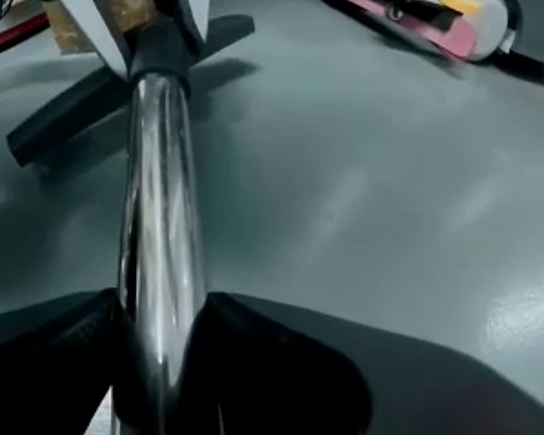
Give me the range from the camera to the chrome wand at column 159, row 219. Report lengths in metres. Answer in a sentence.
Along the camera's viewing axis, the chrome wand at column 159, row 219 is 0.101 metres out.
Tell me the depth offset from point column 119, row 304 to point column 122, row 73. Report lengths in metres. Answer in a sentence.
Seen from the camera, point column 122, row 73 lies further off than point column 119, row 304 by about 0.052 metres.
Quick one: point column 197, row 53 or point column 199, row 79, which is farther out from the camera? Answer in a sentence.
For point column 199, row 79 versus point column 197, row 53, the deeper object is point column 199, row 79.
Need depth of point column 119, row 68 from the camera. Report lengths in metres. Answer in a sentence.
From the look of it, point column 119, row 68 is 0.140 metres from the camera.
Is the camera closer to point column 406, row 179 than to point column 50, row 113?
nope
